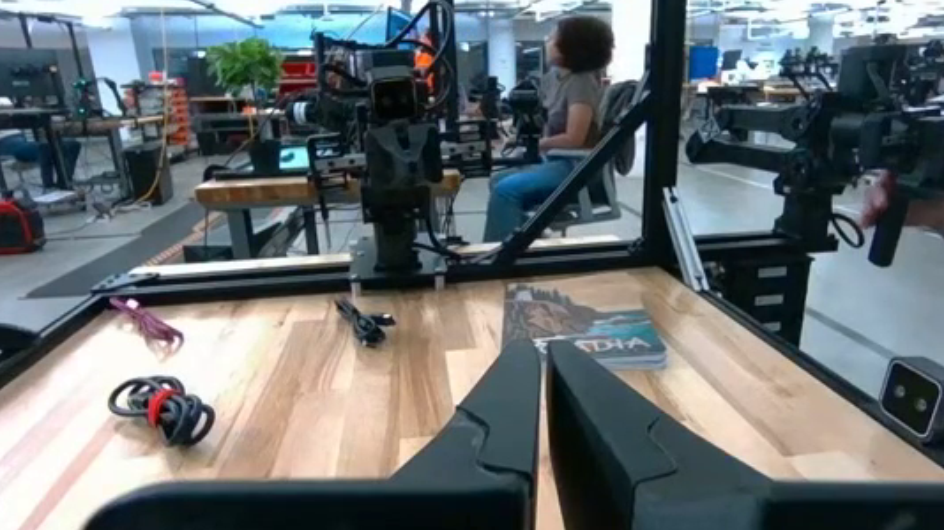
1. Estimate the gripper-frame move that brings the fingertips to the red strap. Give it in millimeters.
278 left; 190 down; 289 forward
